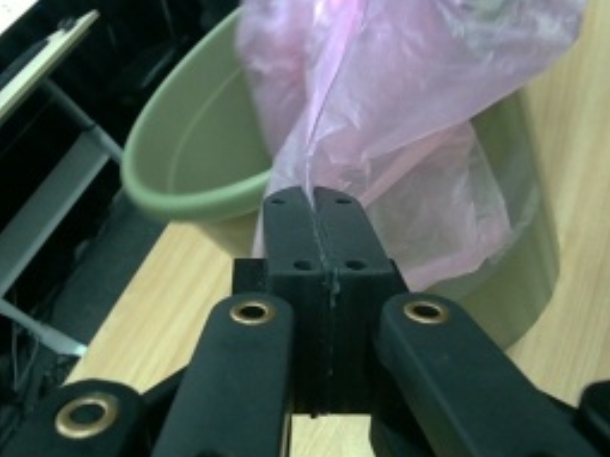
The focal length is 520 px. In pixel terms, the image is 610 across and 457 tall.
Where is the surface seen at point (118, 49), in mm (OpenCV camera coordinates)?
(-823, -790, 2219)

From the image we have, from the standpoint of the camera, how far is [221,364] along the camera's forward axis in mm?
63

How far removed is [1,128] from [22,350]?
84.5cm

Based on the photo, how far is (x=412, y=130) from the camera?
125 mm

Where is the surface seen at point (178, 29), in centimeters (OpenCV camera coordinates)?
(-50.0, -78.1, 200.0)

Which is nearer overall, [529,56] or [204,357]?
[204,357]

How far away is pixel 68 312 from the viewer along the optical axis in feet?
6.399

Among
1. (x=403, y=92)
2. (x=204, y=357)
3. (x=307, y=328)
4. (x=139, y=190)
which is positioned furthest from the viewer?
(x=139, y=190)

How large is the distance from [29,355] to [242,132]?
6.105 feet

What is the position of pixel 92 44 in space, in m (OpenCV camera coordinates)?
(-0.911, -0.788, 2.144)

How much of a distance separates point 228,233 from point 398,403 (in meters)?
0.164

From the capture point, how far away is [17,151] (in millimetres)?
1910

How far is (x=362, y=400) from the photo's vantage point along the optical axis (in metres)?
0.088

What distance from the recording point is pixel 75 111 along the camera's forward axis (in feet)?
6.463

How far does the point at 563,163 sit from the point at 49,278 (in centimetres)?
212.8

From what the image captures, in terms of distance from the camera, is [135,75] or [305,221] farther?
[135,75]

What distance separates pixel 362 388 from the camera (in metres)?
0.087

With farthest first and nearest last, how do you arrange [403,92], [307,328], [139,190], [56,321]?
[56,321] → [139,190] → [403,92] → [307,328]

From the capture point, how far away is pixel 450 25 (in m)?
0.128

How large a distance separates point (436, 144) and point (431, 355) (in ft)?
0.253

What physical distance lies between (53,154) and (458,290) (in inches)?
82.54

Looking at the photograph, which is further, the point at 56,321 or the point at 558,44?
the point at 56,321

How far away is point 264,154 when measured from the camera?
37.3 cm
